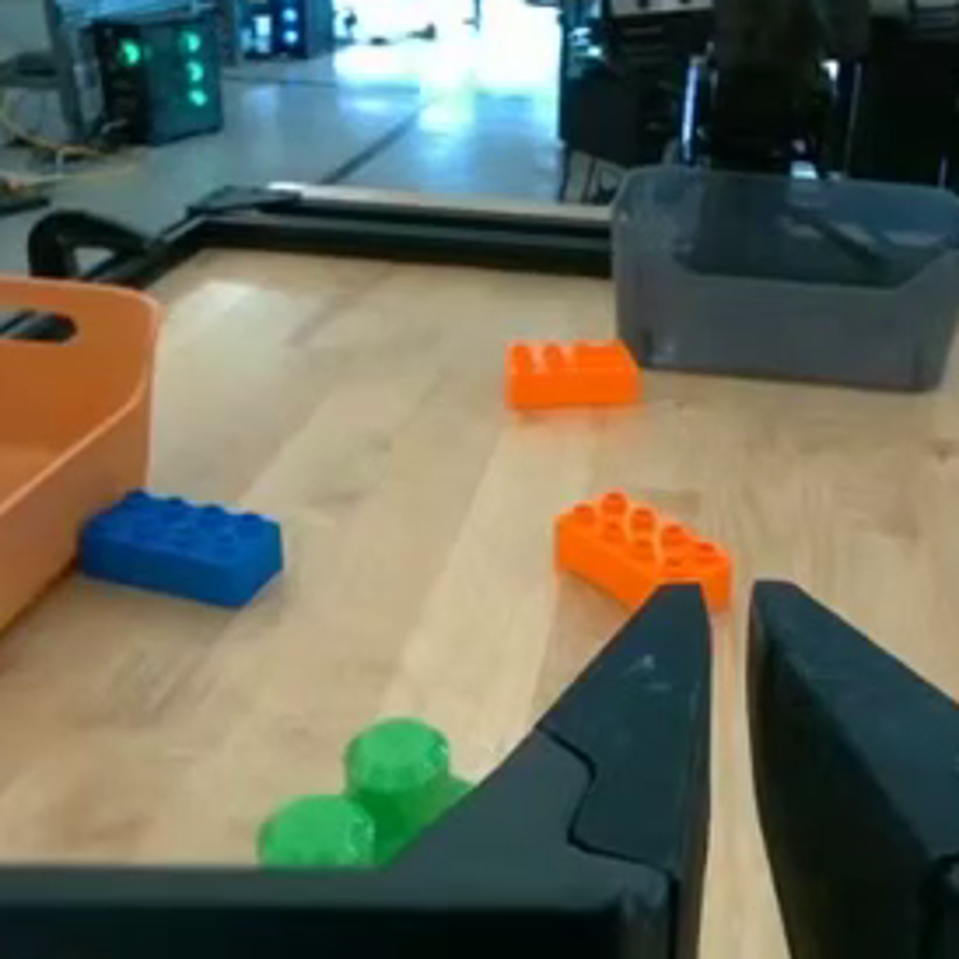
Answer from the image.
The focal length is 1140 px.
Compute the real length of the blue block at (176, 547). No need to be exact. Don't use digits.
Seven centimetres

